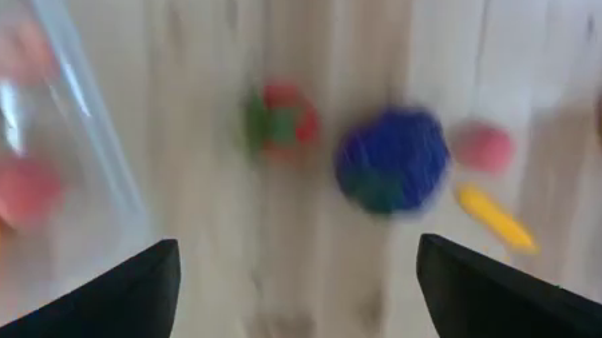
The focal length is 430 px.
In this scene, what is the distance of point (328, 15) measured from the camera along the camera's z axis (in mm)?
212

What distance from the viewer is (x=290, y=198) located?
0.222m

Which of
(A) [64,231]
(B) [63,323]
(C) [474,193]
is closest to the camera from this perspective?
(B) [63,323]

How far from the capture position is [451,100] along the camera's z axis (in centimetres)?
24.6

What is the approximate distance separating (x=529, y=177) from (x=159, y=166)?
0.219 meters

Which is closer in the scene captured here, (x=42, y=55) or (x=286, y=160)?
(x=42, y=55)

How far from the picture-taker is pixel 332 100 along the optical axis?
0.221 meters

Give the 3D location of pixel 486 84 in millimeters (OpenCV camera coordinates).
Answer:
(102, -47, 253)

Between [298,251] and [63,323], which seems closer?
[63,323]

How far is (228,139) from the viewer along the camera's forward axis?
0.671ft

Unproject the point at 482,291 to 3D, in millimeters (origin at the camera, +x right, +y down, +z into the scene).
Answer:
(33, 23, 84)

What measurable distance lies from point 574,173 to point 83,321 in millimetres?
307

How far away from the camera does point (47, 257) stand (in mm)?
183

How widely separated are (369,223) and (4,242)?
0.587 ft

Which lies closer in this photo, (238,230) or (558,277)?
(238,230)

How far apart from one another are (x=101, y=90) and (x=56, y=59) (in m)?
0.021

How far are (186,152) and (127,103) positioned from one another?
0.112 feet

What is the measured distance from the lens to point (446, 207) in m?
0.258

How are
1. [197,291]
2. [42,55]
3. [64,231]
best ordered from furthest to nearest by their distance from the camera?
[197,291] → [64,231] → [42,55]

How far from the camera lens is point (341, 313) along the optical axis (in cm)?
24.6

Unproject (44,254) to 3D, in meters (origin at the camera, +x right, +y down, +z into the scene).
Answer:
(-0.115, 0.038, 0.182)

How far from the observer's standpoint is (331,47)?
21.5 centimetres

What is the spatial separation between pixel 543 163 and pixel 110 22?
25.6cm
